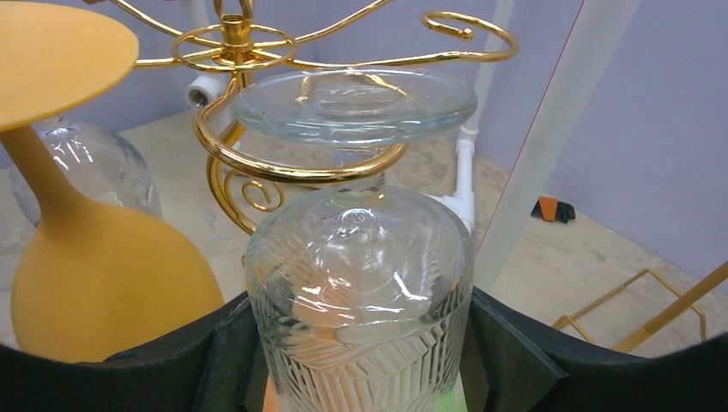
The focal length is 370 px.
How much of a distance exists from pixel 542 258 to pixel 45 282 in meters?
0.527

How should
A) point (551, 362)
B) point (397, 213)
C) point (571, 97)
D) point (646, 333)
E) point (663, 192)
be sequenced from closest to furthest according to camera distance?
point (551, 362) → point (397, 213) → point (571, 97) → point (646, 333) → point (663, 192)

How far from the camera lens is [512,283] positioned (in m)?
0.482

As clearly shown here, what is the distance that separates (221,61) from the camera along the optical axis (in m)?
0.175

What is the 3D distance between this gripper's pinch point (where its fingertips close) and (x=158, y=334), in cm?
8.8

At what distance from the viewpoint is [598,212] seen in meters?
0.574

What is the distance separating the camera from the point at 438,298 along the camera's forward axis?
3.79 inches

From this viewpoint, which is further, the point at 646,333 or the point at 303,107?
the point at 646,333

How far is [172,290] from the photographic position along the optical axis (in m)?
0.156

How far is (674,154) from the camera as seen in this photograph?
475mm

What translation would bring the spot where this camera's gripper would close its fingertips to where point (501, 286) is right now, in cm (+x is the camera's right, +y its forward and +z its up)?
(17.0, 33.0, -7.0)

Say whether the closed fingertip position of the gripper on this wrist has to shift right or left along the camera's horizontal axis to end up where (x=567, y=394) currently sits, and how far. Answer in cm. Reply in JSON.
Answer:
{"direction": "right", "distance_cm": 3.3}

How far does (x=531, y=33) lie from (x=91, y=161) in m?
0.555

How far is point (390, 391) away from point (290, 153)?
0.572 metres

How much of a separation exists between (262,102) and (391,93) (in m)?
0.034

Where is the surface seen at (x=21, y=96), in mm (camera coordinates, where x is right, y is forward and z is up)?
(-79, 83, 26)

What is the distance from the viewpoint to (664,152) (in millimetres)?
482

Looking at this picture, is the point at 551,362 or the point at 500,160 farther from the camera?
the point at 500,160

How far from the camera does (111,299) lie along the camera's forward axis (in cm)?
13.6

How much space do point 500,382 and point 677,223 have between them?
22.53 inches

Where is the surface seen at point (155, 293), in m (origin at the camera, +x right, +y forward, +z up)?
(-0.087, 0.149, -0.033)

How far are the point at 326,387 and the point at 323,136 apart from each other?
65 mm

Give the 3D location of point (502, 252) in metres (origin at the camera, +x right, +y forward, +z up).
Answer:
(0.108, 0.306, -0.034)

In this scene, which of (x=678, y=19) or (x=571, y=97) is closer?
(x=571, y=97)

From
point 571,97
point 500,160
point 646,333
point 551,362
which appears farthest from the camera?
point 500,160

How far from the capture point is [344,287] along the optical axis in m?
0.094

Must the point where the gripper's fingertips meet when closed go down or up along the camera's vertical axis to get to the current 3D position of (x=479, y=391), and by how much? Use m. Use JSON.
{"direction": "down", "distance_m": 0.023}
